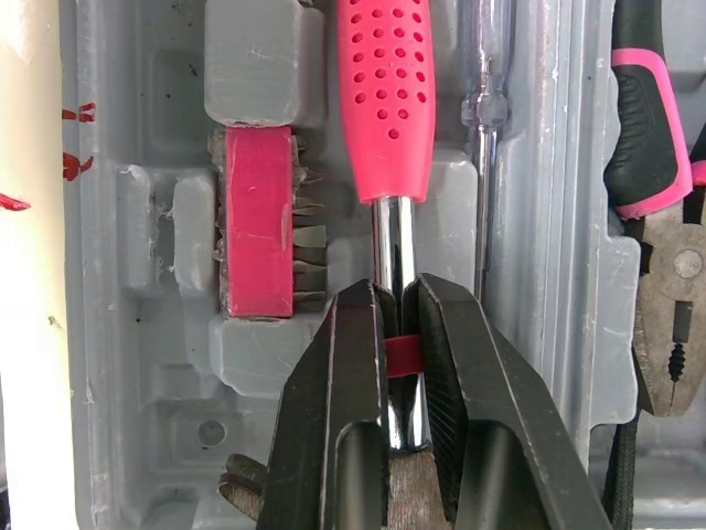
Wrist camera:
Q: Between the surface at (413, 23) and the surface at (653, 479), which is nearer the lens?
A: Going with the surface at (413, 23).
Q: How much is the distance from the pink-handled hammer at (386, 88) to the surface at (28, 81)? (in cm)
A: Roughly 9.9cm in a straight line.
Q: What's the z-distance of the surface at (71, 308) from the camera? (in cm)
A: Roughly 10.5cm from the viewpoint.
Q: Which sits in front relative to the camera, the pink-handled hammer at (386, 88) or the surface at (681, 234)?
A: Pretty sure it's the pink-handled hammer at (386, 88).
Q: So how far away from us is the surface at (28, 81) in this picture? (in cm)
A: Around 11.8cm.
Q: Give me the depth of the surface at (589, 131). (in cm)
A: That's 11.0cm.
